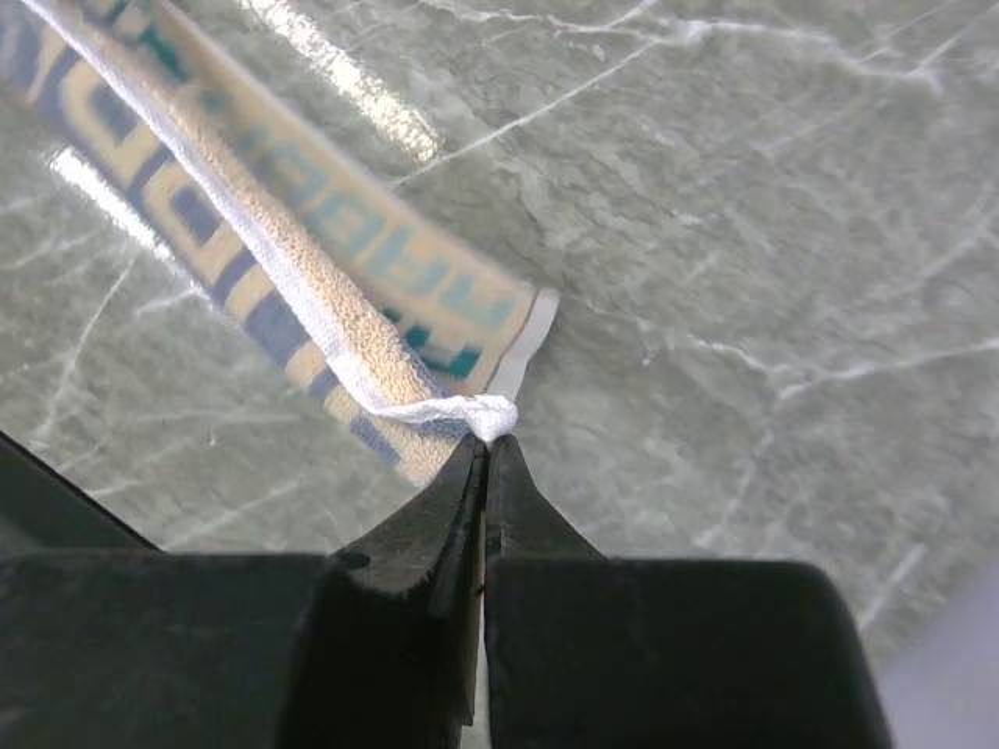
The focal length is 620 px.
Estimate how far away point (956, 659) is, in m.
0.388
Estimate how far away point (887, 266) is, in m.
0.365
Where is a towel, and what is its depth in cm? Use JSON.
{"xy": [158, 120], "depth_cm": 31.1}
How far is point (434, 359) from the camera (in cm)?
34.4
